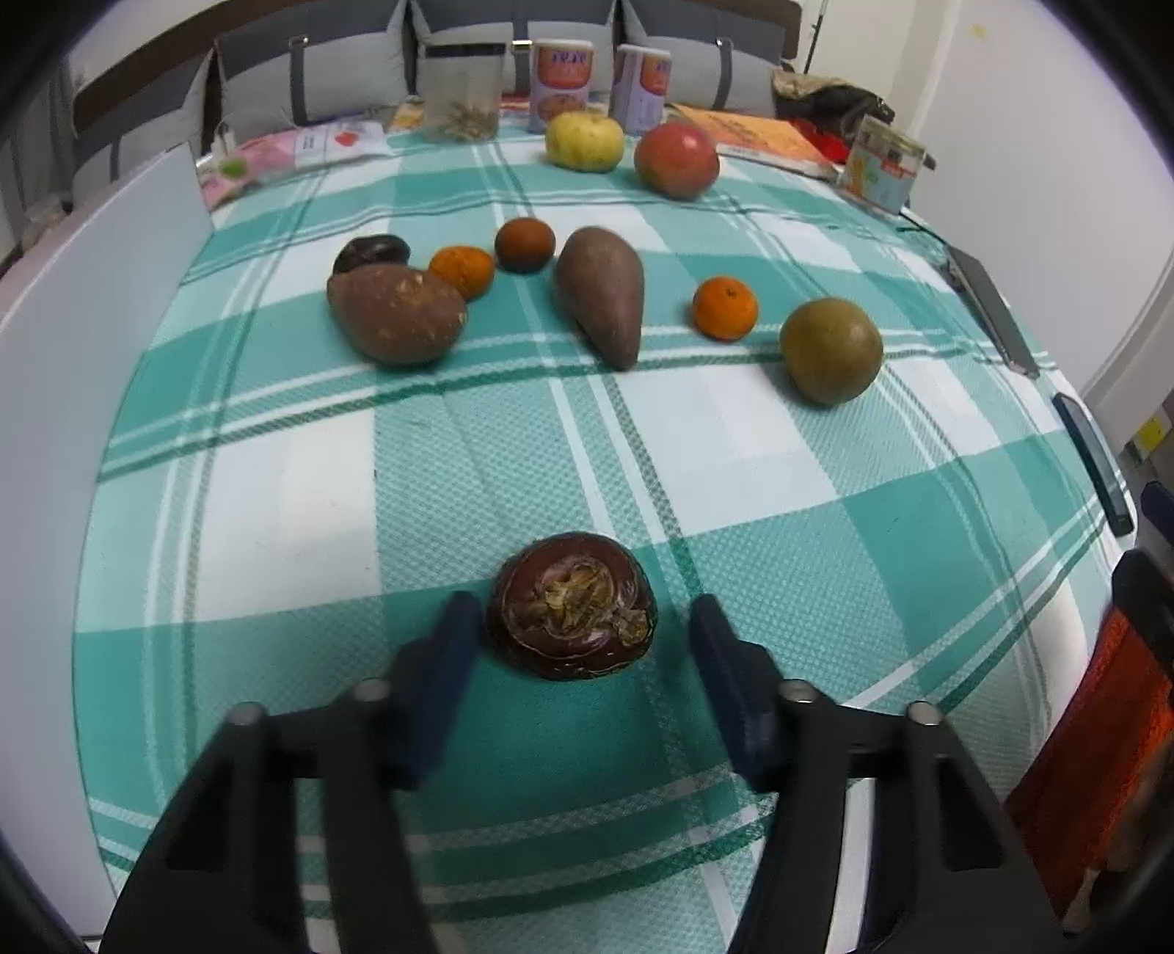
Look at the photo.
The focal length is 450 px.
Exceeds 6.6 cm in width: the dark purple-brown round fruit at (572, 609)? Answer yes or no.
No
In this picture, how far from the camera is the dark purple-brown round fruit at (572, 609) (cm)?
Looks like 10.6 cm.
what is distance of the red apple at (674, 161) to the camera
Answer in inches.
Depth: 10.5 in.
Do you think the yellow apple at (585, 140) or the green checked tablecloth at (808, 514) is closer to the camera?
Should be the green checked tablecloth.
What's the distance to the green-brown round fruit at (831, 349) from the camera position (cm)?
That's 16.2 cm.
